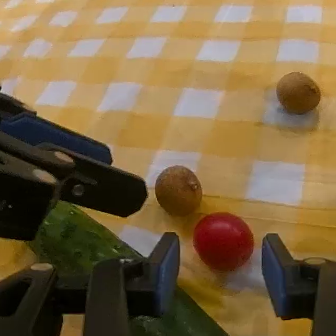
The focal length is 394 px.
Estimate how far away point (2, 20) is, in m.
0.421
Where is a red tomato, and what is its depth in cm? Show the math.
Pixel: (223, 241)
Edges: (223, 212), (223, 273)
Size in the image = 273 - 212 = 61 px
Physical size: about 3.0 cm
Distance = focal length * physical size / size in the image = 394 * 3.0 / 61 = 19.4 cm
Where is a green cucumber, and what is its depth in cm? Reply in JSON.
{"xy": [81, 242], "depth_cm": 17.3}
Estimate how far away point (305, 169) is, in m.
0.224
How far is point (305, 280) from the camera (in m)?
0.104
